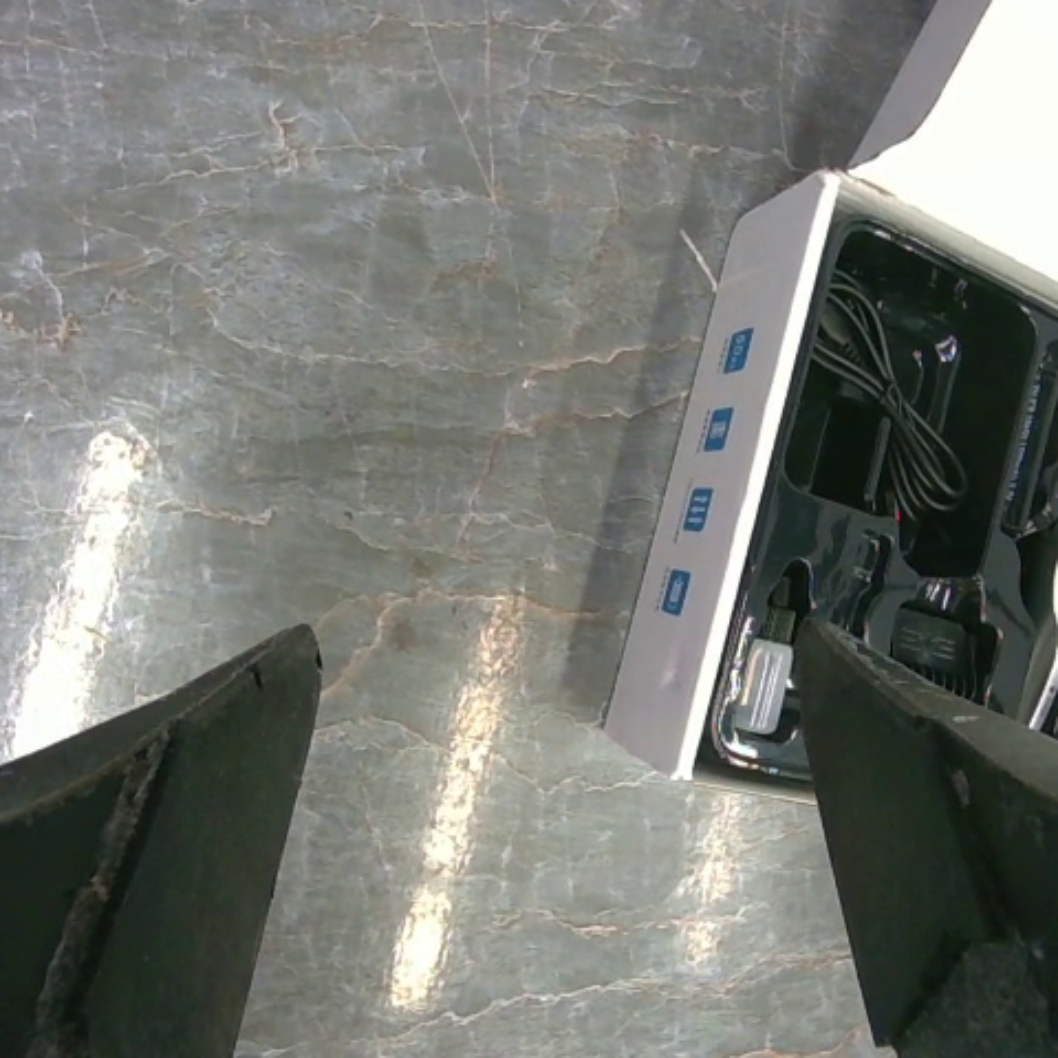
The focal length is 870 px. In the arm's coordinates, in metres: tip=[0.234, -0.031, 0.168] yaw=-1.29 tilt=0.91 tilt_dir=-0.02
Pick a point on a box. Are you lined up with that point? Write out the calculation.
Box: pixel (1030, 148)
Where the gripper would land if lowered straight down: (398, 576)
Error right in the picture ≈ 0.192 m
Error up in the picture ≈ 0.138 m
Picture right, in the arm's axes = (cos(yaw), sin(yaw)) = (cos(-1.29), sin(-1.29)) = (0.277, -0.961)
Picture up, in the arm's axes = (-sin(yaw), cos(yaw)) = (0.961, 0.277)
Move = error right × picture right + error up × picture up = 0.192 × (0.277, -0.961) + 0.138 × (0.961, 0.277) = (0.186, -0.146) m
Goal = tip + move = (0.234, -0.031) + (0.186, -0.146) = (0.420, -0.177) m
Distance to move = √(0.186² + (-0.146)²) = 0.236 m
Lined up (within 0.02 m)? 0.236 ≥ 0.02, so no
